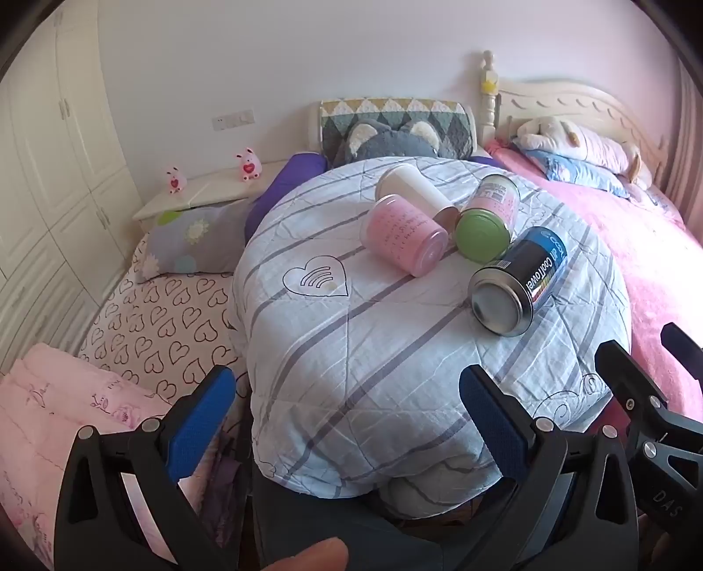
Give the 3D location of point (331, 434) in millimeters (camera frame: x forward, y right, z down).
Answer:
(206, -12, 123)

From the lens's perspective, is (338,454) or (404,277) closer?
(338,454)

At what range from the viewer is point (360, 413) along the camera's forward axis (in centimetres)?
19.0

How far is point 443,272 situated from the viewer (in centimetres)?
26.8

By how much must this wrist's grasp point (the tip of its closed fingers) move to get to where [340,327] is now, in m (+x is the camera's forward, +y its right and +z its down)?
(0.099, -0.004, -0.002)

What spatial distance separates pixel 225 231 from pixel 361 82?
3.101 feet

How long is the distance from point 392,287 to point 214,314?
772 mm

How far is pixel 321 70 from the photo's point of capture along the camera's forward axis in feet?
3.233

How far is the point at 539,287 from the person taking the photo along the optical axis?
0.175 m

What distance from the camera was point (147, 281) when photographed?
1019 millimetres

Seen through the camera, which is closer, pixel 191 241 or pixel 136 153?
pixel 191 241

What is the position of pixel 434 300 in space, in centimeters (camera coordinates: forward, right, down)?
(24.1, 8.3, 1.0)

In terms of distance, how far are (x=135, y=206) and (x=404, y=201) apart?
205.9 cm

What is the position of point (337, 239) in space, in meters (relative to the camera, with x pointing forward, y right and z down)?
(0.321, -0.010, -0.059)

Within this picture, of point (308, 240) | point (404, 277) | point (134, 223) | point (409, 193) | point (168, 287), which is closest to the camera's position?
point (404, 277)

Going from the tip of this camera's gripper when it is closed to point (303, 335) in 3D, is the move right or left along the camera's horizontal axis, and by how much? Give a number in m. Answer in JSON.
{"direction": "left", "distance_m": 0.035}

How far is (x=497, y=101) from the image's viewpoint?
0.941 m

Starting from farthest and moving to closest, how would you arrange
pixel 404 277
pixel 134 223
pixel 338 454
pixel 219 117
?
pixel 134 223 > pixel 219 117 > pixel 404 277 > pixel 338 454

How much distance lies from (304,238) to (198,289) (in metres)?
0.806

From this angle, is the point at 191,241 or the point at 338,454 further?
the point at 191,241

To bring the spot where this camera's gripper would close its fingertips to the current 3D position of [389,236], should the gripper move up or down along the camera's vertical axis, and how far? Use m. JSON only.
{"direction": "up", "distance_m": 0.086}

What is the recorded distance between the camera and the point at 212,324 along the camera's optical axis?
0.816 metres

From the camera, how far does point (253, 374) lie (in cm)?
27.1

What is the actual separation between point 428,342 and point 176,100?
5.760 feet

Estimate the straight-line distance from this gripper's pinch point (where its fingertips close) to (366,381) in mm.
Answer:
76

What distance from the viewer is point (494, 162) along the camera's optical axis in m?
0.912

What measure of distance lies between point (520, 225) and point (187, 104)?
5.499 feet
